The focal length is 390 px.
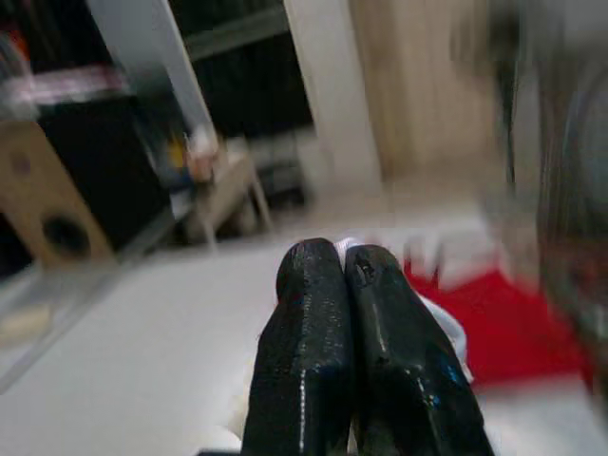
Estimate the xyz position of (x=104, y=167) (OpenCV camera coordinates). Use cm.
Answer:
(-44.3, -13.7, 85.1)

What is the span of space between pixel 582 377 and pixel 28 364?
0.738 m

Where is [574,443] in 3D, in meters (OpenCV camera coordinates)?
(0.213, 0.169, 0.308)

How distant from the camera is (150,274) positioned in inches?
30.53

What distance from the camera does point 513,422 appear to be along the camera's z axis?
0.334m

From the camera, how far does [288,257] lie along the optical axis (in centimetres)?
8.7

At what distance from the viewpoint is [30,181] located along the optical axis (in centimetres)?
80.5

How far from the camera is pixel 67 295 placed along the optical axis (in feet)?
2.567

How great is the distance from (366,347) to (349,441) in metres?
0.019

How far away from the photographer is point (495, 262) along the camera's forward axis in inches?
19.37

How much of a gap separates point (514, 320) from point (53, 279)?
910 millimetres

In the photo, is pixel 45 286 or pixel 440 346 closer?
pixel 440 346

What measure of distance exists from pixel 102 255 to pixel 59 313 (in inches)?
6.52

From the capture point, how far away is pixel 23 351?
64.9 centimetres

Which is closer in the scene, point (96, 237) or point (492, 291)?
point (492, 291)

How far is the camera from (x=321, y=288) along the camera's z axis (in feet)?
0.236

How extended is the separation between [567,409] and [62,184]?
2.940 ft

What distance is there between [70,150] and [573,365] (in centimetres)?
89.2

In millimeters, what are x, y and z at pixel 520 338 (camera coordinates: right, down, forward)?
(212, 108, 383)

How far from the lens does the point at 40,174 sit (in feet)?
2.601

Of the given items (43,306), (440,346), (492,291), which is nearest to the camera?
(440,346)

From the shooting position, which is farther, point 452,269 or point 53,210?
point 53,210

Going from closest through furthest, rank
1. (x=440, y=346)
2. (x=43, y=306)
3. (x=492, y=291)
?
(x=440, y=346) → (x=492, y=291) → (x=43, y=306)
